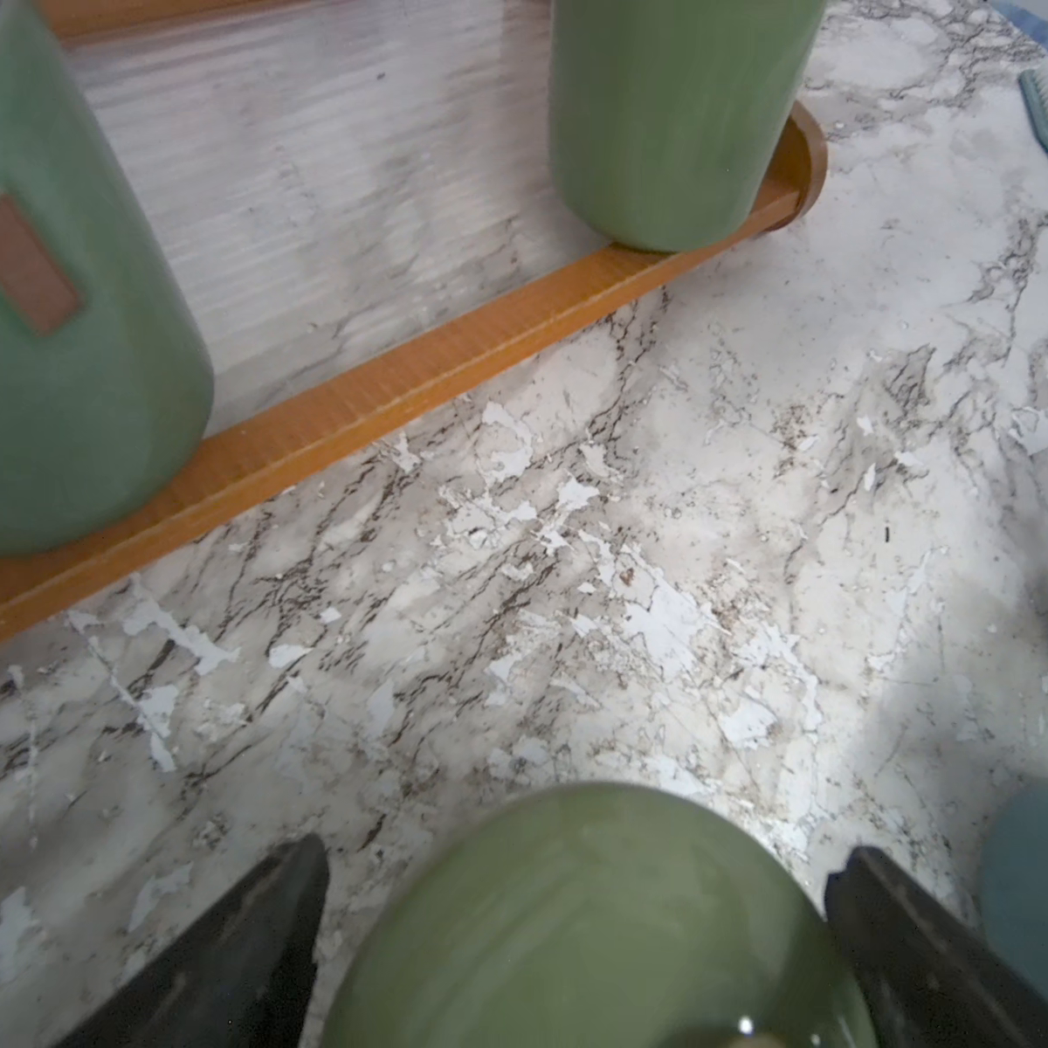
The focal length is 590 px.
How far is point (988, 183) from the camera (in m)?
0.319
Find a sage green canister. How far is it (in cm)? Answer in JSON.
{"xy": [676, 78], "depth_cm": 14.7}
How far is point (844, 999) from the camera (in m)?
0.082
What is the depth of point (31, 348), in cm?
9.7
